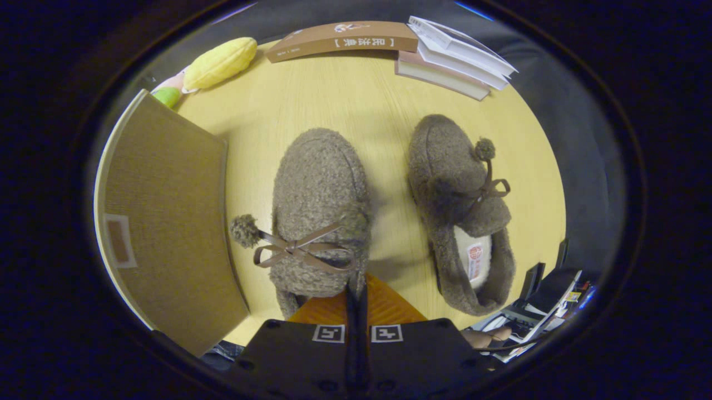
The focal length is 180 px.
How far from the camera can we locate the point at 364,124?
0.663ft

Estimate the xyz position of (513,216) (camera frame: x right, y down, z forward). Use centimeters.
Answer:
(23.4, 1.6, 20.7)

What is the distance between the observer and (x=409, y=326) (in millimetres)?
63

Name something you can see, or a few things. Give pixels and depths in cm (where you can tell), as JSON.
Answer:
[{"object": "yellow table", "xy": [345, 94], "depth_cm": 20.5}, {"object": "storage box", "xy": [162, 223]}, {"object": "yellow plush toy", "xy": [219, 62]}, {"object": "brown book", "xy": [342, 39]}]

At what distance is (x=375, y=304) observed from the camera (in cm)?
9.5

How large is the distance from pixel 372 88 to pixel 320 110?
3.57 inches

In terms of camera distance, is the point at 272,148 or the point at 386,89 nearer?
the point at 272,148

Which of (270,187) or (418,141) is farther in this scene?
(270,187)

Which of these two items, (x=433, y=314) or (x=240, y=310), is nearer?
(x=240, y=310)

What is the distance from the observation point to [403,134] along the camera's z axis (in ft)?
0.675

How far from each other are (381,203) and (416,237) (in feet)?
0.193

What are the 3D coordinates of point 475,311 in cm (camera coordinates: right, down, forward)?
(10.6, 11.1, 11.5)

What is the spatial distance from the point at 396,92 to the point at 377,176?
160 mm

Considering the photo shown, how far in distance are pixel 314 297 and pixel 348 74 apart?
0.323 meters

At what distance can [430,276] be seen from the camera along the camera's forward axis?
19.1cm

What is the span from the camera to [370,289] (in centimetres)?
11.5

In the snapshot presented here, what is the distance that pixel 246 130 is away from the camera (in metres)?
0.184

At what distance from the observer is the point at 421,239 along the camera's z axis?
0.195 metres
